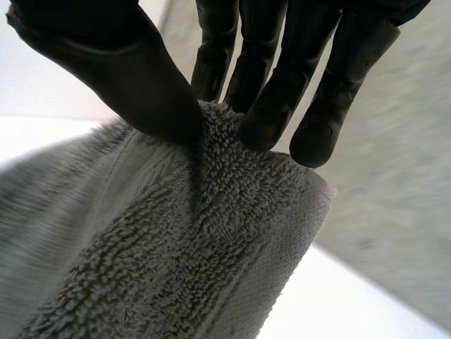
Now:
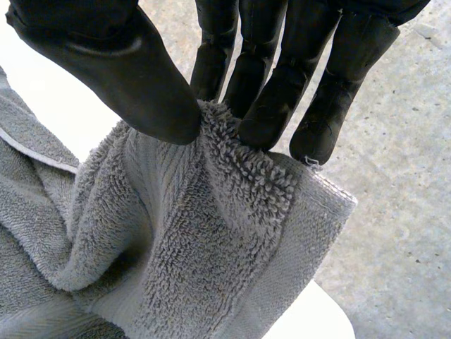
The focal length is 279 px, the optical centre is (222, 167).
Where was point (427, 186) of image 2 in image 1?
out of view
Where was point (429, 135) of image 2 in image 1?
out of view
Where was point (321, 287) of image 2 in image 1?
out of view
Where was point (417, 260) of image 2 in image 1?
out of view
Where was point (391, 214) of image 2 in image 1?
out of view
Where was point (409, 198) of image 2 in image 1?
out of view
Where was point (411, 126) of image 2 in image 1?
out of view
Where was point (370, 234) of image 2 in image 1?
out of view
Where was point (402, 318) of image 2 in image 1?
out of view
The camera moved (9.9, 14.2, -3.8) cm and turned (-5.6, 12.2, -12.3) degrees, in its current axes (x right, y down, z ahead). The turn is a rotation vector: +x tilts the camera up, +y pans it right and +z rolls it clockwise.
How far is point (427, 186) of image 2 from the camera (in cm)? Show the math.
Same point in image 1: out of view, so can't triangulate
Depth ~ 59.9 cm
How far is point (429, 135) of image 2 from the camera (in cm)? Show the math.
Same point in image 1: out of view, so can't triangulate
Depth ~ 58.9 cm
